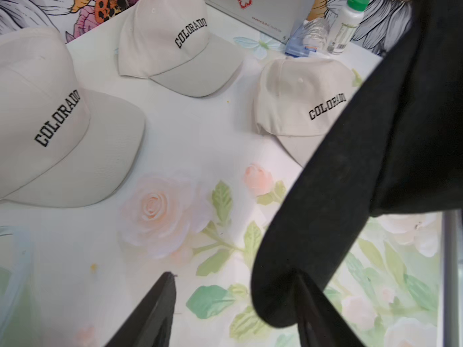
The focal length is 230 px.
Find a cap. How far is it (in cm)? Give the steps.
Pixel: (171, 51)
Endpoints: (139, 1), (203, 95)
Size in the image = sqrt((203 - 139)^2 + (95 - 1)^2) = 114 px
True size: about 19.0 cm
Distance from the camera = focal length * true size / size in the image = 230 * 19.0 / 114 = 38.3 cm
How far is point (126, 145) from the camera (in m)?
0.326
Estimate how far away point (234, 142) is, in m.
0.364
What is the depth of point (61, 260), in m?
0.258
